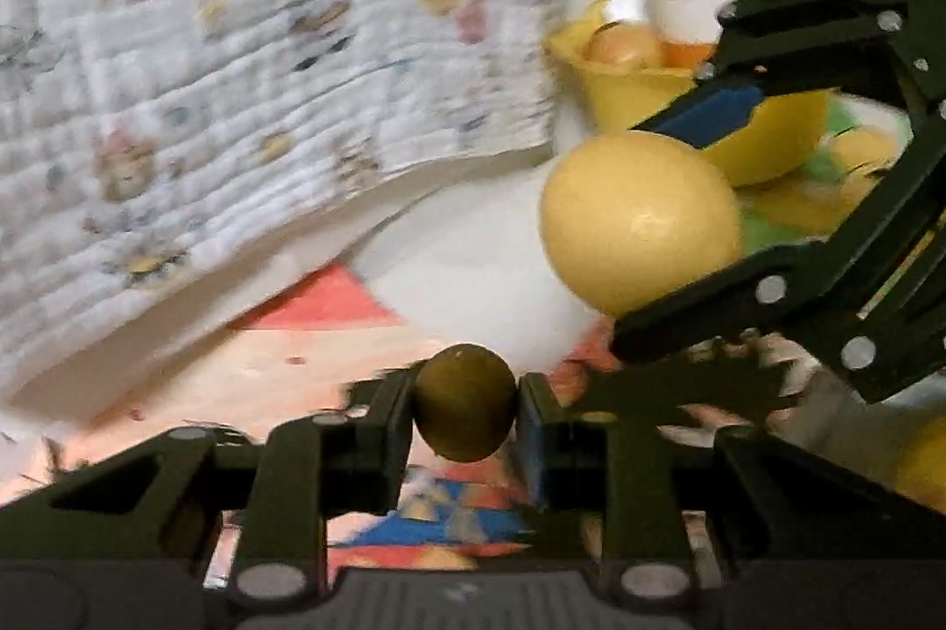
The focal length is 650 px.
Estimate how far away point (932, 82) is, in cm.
12.6
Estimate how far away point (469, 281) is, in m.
0.388
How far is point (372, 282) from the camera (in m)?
0.399
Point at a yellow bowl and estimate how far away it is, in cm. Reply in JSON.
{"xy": [643, 89], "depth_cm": 37.3}
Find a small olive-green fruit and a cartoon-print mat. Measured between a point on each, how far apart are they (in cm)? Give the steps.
Small olive-green fruit: at (464, 400), depth ≈ 15.5 cm
Cartoon-print mat: at (317, 327), depth ≈ 36.2 cm
Difference across the image ≈ 8.4 cm
Depth difference = 36.2 - 15.5 = 20.7 cm
Total distance = sqrt(difference across the image^2 + depth difference^2) = sqrt(8.4^2 + 20.7^2) = 22.3 cm
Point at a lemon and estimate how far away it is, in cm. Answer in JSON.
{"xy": [639, 221], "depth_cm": 16.1}
